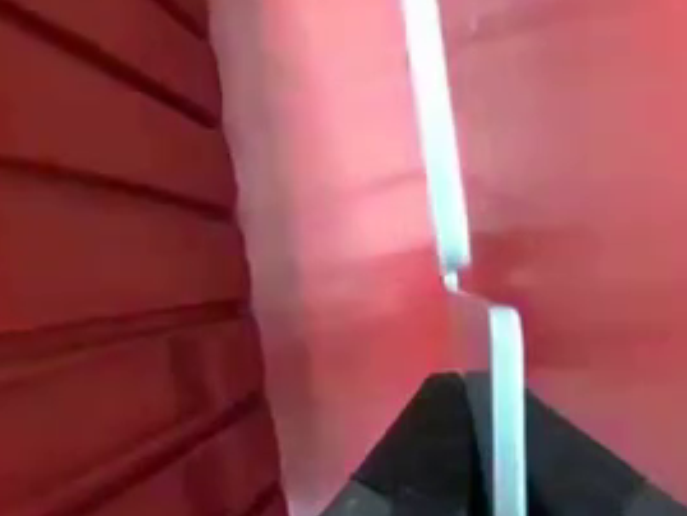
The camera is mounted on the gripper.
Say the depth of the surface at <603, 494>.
The surface at <603, 494> has a depth from the camera of 7.1 cm.
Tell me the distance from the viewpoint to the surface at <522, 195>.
The camera is separated from the surface at <522, 195> by 27.3 cm.
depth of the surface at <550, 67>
Measured from the camera, the surface at <550, 67> is 27.1 cm away.
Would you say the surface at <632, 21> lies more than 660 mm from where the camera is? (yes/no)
no
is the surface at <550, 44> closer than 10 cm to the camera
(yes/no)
no
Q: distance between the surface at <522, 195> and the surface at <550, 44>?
From the surface at <522, 195> to the surface at <550, 44> it is 5.0 cm.
